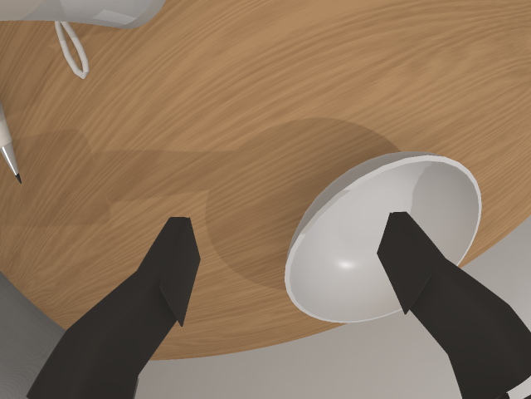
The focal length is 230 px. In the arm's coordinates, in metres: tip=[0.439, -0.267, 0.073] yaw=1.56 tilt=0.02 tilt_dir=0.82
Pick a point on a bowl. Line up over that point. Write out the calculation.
Bowl: at (357, 224)
Spot straight below the gripper: (280, 168)
Error right in the picture ≈ 0.063 m
Error up in the picture ≈ -0.048 m
Picture right, in the arm's axes = (cos(yaw), sin(yaw)) = (cos(1.56), sin(1.56)) = (0.011, 1.000)
Picture up, in the arm's axes = (-sin(yaw), cos(yaw)) = (-1.000, 0.011)
Move = error right × picture right + error up × picture up = 0.063 × (0.011, 1.000) + (-0.048) × (-1.000, 0.011) = (0.049, 0.062) m
New position = tip + move = (0.439, -0.267) + (0.049, 0.062) = (0.488, -0.205) m
Distance to move = √(0.049² + 0.062²) = 0.079 m
Lined up to begin with (within 0.02 m)? 0.079 ≥ 0.02, so no
